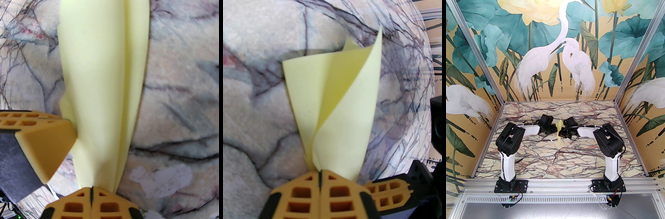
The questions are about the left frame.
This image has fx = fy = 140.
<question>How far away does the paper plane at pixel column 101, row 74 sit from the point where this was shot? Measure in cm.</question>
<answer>7.4cm</answer>
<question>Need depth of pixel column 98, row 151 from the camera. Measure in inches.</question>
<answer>3.2in</answer>
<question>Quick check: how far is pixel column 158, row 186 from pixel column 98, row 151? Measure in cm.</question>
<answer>4.2cm</answer>
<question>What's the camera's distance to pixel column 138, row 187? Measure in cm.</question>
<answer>7.5cm</answer>
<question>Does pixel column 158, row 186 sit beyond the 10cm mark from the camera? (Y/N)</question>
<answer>N</answer>
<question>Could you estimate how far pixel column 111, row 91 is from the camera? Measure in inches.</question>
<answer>2.9in</answer>
